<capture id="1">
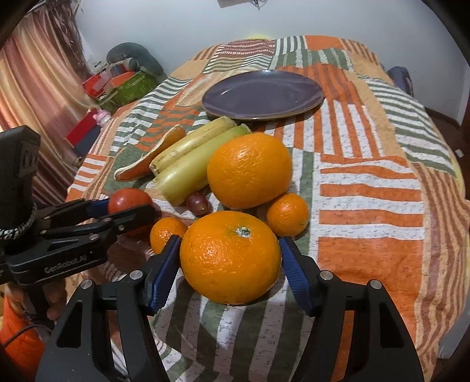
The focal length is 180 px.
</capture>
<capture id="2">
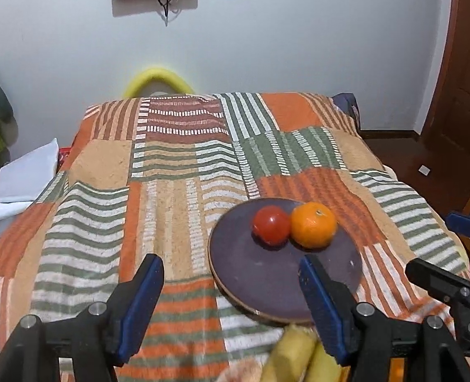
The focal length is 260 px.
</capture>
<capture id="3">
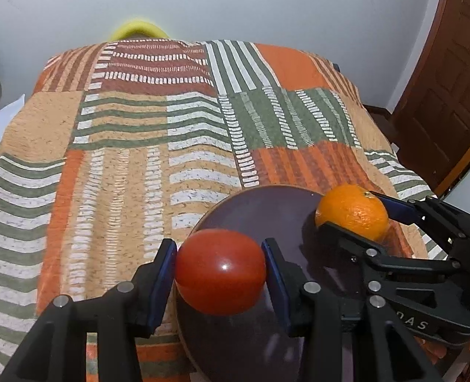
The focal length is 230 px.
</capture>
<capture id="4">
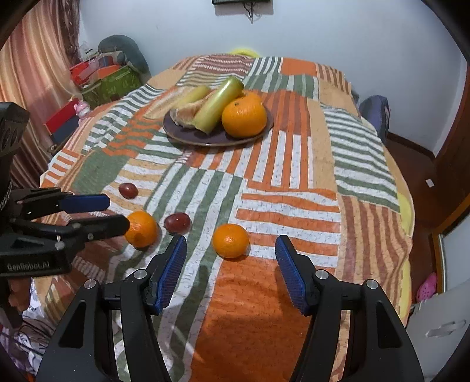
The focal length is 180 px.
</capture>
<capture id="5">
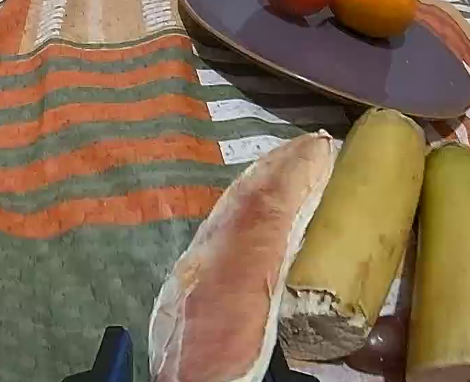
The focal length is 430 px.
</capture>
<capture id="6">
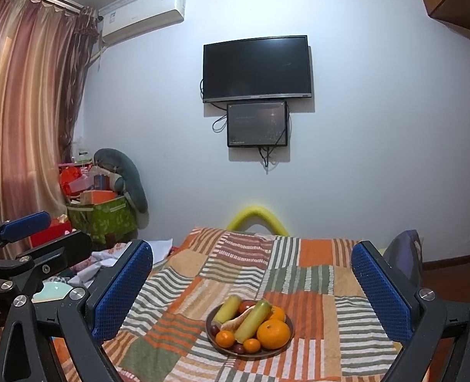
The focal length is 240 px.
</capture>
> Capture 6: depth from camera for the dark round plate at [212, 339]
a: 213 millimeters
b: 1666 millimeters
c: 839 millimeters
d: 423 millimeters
d
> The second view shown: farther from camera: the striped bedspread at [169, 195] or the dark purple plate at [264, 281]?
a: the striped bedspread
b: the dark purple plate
a
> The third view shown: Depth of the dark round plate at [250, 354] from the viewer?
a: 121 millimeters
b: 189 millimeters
a
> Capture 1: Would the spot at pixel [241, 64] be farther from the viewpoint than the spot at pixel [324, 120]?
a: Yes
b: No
a
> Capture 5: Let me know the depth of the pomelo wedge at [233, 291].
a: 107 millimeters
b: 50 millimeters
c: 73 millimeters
a
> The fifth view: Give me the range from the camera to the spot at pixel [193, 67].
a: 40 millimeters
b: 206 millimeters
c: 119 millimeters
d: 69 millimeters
b
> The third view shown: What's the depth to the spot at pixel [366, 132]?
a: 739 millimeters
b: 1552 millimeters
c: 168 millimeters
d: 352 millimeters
d
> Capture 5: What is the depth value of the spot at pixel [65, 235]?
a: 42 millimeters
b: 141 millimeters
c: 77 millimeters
b
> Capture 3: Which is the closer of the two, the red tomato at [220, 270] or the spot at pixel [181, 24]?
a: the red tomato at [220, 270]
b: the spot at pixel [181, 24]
a
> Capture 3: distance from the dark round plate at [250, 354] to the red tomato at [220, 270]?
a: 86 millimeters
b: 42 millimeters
a
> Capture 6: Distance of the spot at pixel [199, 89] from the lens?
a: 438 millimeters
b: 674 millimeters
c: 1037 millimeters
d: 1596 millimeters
d
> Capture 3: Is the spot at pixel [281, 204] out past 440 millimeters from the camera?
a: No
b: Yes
a
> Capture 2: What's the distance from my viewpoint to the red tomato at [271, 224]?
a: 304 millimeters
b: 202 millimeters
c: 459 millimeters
a
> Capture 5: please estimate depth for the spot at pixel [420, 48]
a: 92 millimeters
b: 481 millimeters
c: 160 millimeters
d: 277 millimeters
d
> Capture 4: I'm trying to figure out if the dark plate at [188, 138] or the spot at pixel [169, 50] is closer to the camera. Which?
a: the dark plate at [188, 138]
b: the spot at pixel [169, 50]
a
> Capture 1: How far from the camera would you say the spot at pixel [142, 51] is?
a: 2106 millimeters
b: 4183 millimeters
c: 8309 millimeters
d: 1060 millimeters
d
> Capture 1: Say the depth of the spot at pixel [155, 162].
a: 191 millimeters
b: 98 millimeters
a
